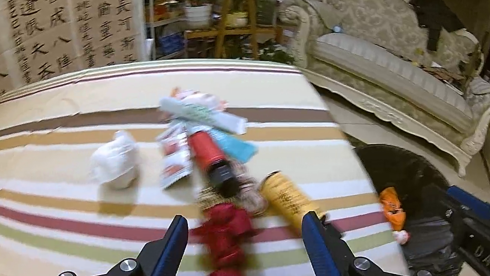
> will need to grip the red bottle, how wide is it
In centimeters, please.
2.0 cm
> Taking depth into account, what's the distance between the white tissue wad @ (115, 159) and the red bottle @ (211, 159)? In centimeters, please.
7.6 cm
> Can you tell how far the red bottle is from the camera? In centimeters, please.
17.2 cm
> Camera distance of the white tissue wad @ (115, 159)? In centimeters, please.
15.8 cm
